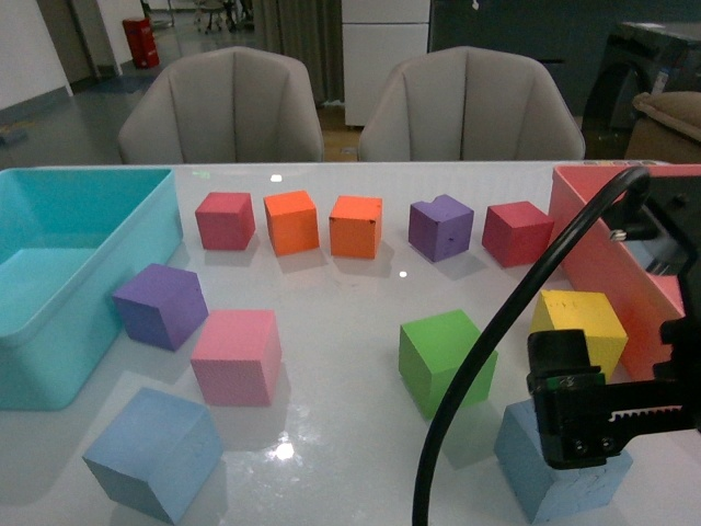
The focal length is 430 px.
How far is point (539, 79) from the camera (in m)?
0.96
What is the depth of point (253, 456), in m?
0.34
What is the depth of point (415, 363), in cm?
36.7
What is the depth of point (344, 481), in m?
0.33
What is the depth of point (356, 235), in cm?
54.5
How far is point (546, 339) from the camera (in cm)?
19.7
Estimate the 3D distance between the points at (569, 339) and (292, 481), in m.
0.24
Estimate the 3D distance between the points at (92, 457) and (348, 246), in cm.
35.9
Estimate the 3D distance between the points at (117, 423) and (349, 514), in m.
0.18
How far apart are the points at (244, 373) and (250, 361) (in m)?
0.01
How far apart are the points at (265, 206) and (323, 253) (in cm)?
10.4
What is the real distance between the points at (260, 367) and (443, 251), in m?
0.30
